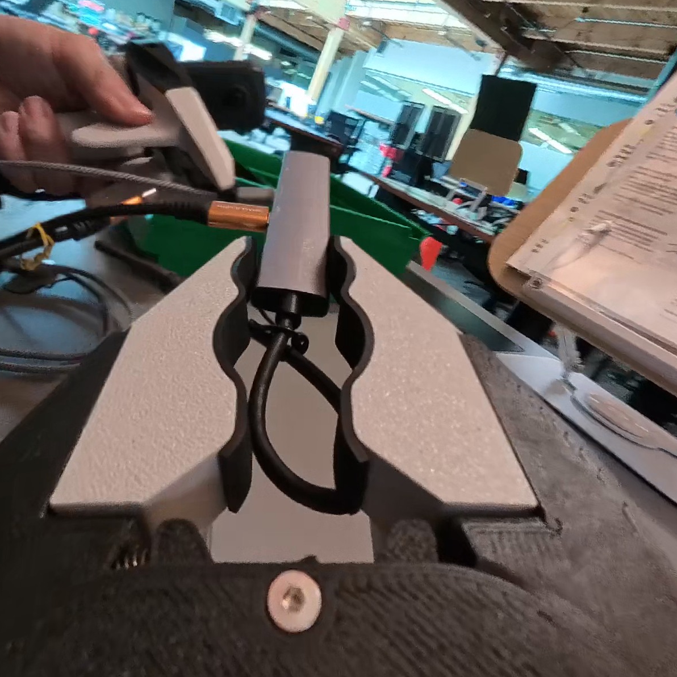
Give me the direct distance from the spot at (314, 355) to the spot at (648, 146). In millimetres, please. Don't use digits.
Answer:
Four hundred millimetres.
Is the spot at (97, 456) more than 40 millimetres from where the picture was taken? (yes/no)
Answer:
Yes.
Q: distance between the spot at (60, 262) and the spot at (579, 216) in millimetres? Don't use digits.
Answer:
Four hundred eighty millimetres.
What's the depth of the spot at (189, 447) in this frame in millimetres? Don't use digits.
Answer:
Seventy-one millimetres.
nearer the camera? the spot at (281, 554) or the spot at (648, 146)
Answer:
The spot at (281, 554).
